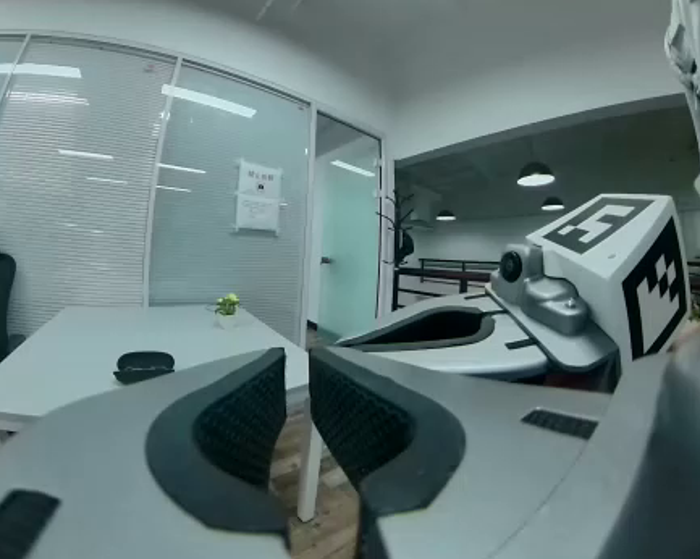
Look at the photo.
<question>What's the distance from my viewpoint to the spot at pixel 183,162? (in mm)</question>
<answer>1092 millimeters</answer>
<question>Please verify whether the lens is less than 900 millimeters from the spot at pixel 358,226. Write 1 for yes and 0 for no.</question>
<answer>0</answer>
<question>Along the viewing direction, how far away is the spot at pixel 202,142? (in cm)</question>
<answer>114.4 centimeters</answer>
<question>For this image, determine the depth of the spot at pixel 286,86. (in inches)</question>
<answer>57.4 inches</answer>
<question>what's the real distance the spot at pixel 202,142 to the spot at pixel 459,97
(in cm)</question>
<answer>225.8 centimeters</answer>
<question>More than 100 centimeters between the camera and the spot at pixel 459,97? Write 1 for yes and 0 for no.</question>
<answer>1</answer>
